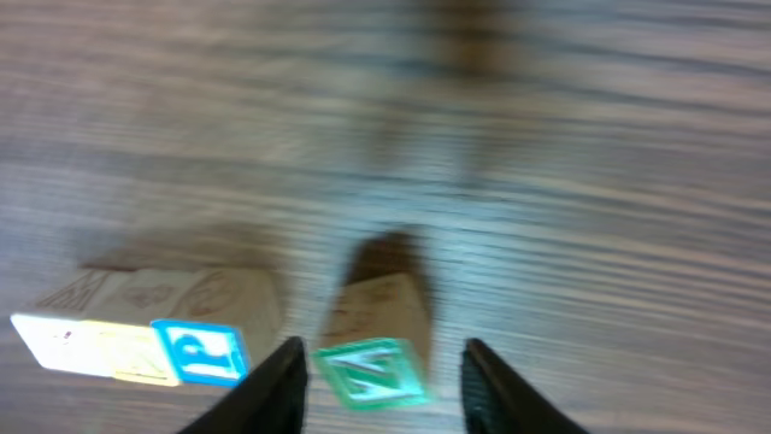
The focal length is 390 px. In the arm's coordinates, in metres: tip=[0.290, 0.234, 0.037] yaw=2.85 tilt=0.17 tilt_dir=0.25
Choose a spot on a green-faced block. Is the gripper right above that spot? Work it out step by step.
Green-faced block: pixel (370, 368)
Going straight down, the gripper lands at: (401, 256)
Offset right in the image ≈ -0.005 m
Offset up in the image ≈ -0.015 m
Image right, in the arm's axes = (cos(yaw), sin(yaw)) = (cos(2.85), sin(2.85)) = (-0.958, 0.287)
Image up, in the arm's axes = (-sin(yaw), cos(yaw)) = (-0.287, -0.958)
Move = offset right × image right + offset up × image up = -0.005 × (-0.958, 0.287) + (-0.015) × (-0.287, -0.958) = (0.009, 0.013) m
Goal = tip + move = (0.290, 0.234) + (0.009, 0.013) = (0.299, 0.247) m
Distance to move = √(0.009² + 0.013²) = 0.016 m
Lined up (within 0.02 m)? 0.016 < 0.02, so yes
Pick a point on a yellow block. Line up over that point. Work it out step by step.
Yellow block: pixel (129, 344)
Going straight down, the gripper lands at: (401, 256)
Offset right in the image ≈ -0.088 m
Offset up in the image ≈ -0.025 m
Image right, in the arm's axes = (cos(yaw), sin(yaw)) = (cos(2.85), sin(2.85)) = (-0.958, 0.287)
Image up, in the arm's axes = (-sin(yaw), cos(yaw)) = (-0.287, -0.958)
Move = offset right × image right + offset up × image up = -0.088 × (-0.958, 0.287) + (-0.025) × (-0.287, -0.958) = (0.091, -0.001) m
Goal = tip + move = (0.290, 0.234) + (0.091, -0.001) = (0.381, 0.233) m
Distance to move = √(0.091² + (-0.001)²) = 0.091 m
Lined up already (within 0.02 m)? 0.091 ≥ 0.02, so no
